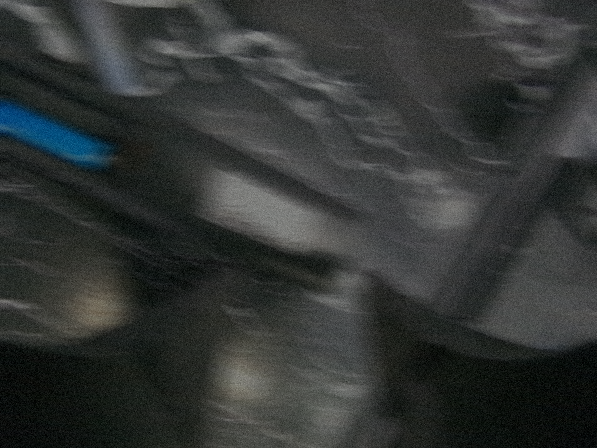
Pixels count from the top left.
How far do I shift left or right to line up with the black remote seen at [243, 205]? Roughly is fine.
left 2 centimetres
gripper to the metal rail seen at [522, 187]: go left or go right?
right
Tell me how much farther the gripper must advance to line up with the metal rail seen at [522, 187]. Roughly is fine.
8 centimetres
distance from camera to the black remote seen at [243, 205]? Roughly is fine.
14 centimetres
